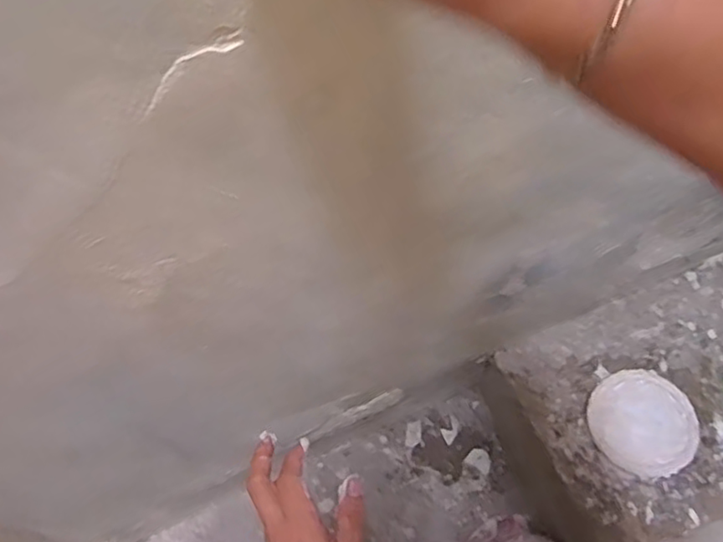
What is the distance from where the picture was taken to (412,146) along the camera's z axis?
1.605ft

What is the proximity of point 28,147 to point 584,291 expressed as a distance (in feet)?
2.81

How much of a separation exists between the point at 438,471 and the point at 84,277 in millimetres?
927

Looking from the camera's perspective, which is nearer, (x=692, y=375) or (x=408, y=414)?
(x=692, y=375)

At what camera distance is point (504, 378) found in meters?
1.09

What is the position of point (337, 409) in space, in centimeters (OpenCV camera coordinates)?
(-3.8, 22.3, 102.5)

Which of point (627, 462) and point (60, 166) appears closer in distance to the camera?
point (60, 166)

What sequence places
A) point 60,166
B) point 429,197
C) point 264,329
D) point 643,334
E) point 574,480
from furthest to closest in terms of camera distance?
1. point 643,334
2. point 574,480
3. point 264,329
4. point 429,197
5. point 60,166

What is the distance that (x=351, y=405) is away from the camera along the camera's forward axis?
1.02m

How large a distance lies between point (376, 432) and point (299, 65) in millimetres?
995

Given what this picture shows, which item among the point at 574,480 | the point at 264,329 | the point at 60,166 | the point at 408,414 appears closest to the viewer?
the point at 60,166

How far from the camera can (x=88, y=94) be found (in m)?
0.33

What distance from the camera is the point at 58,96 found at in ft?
1.07

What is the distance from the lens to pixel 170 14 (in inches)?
12.28

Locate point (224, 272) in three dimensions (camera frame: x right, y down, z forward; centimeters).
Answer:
(-11.5, 0.1, 53.3)

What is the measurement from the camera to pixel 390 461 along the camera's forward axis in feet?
4.07

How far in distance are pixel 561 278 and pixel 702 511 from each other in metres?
0.45

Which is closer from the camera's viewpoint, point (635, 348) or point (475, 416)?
point (635, 348)

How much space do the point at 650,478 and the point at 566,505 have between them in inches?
5.44

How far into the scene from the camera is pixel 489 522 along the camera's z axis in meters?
1.18

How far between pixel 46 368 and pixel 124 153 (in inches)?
10.63

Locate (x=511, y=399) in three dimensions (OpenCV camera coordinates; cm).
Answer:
(25.7, 22.0, 109.0)

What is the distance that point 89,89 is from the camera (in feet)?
1.08
